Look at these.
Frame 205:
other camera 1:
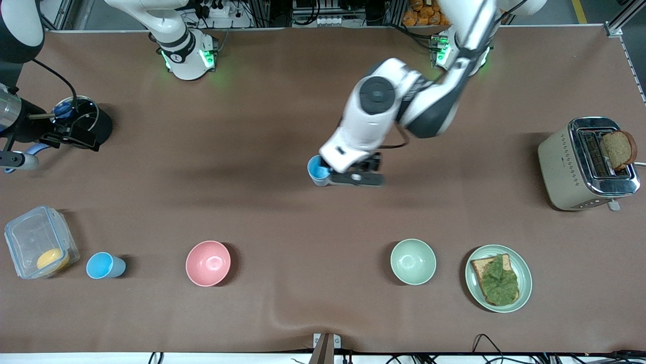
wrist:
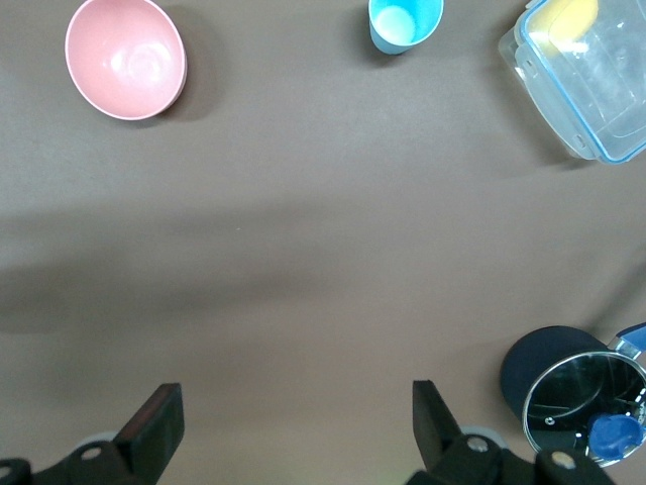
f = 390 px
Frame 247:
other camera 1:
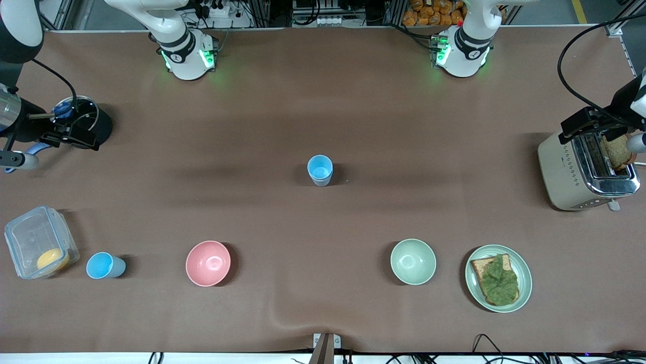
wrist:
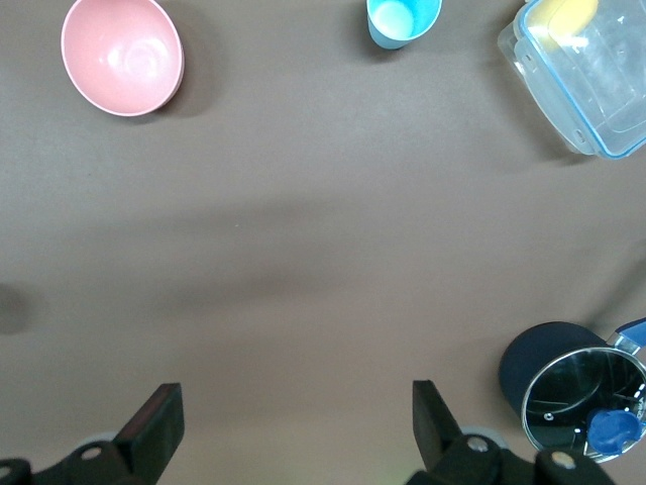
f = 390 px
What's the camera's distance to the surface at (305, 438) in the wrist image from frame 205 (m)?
roughly 0.615 m
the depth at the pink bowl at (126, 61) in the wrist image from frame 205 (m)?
roughly 0.483 m
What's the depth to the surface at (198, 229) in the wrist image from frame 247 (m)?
roughly 0.541 m
